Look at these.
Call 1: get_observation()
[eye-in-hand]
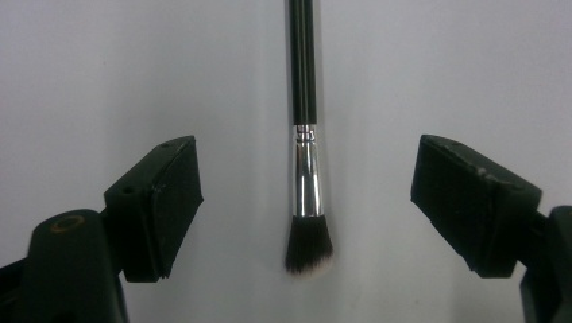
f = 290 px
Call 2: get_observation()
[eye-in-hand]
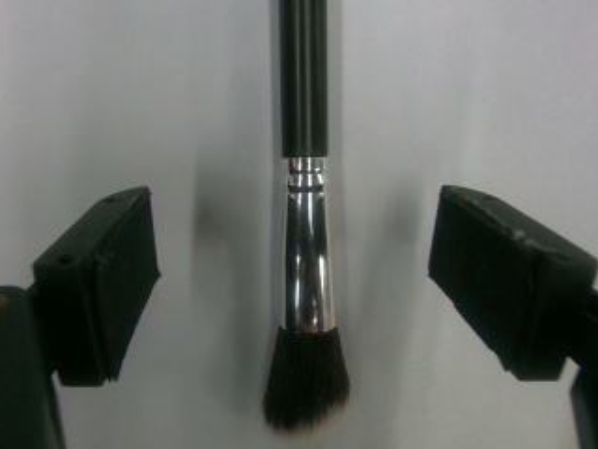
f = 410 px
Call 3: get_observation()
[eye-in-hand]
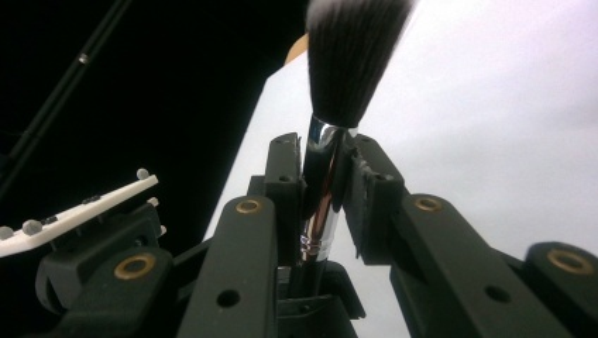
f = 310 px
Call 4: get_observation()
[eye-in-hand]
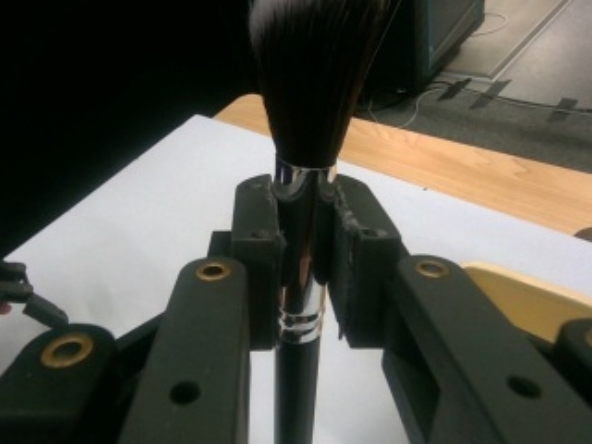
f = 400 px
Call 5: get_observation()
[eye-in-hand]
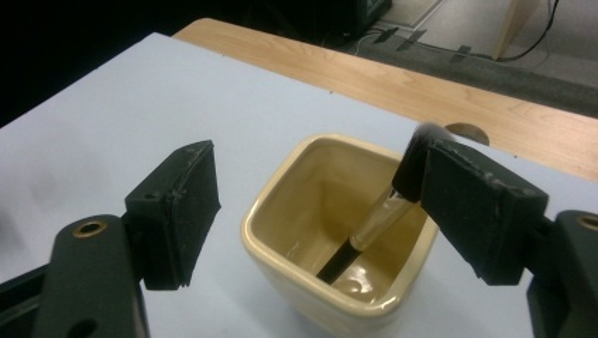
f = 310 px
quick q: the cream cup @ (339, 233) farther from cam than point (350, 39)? no
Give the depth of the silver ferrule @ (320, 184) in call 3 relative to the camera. 9.2 centimeters
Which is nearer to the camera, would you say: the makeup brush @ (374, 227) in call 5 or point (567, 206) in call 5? the makeup brush @ (374, 227) in call 5
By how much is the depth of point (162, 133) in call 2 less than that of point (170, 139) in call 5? 26.5 centimeters
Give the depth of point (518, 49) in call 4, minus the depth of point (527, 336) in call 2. 168.4 centimeters
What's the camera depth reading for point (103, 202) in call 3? 15.1 centimeters
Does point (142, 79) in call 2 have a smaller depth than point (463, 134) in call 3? yes
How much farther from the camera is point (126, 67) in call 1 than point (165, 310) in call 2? 3.5 centimeters
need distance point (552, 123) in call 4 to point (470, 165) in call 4 120.4 centimeters
